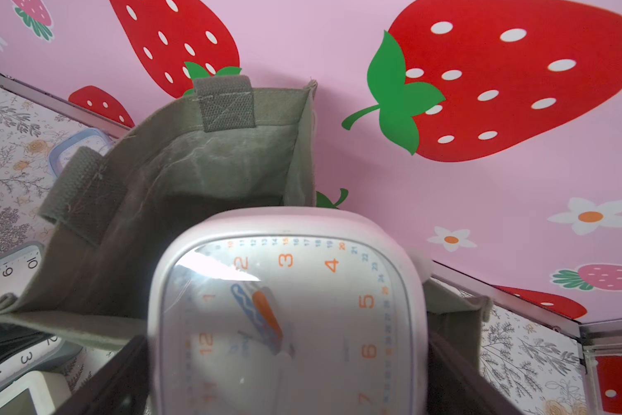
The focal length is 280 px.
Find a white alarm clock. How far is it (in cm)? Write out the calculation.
Pixel: (287, 309)
Opposite edges: (148, 327), (426, 327)
Size in pixels = 426 - 148 = 278 px
Actual size ≈ 8.3 cm
Depth = focal length × actual size / size in pixels = 280 × 8.3 / 278 = 8.4 cm
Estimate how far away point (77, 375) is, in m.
0.34
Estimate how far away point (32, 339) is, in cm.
13.7
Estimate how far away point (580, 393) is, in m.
0.39
